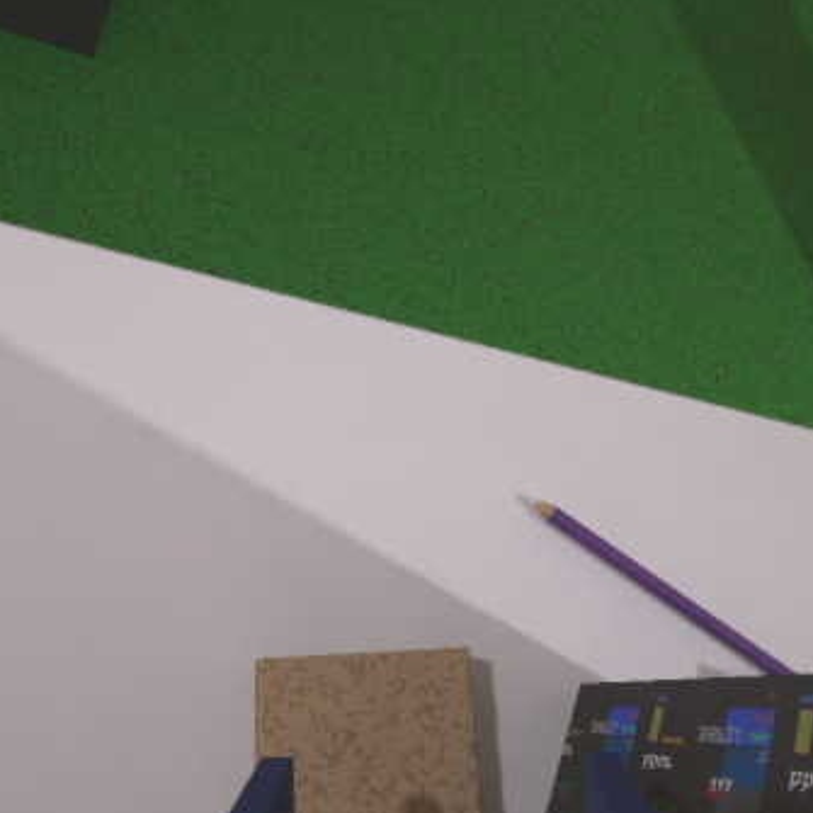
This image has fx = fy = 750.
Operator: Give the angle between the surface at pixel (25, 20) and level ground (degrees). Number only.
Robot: 90
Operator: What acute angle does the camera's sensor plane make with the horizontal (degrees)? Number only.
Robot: 27
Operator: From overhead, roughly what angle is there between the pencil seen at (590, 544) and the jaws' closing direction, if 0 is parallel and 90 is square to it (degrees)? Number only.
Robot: 31
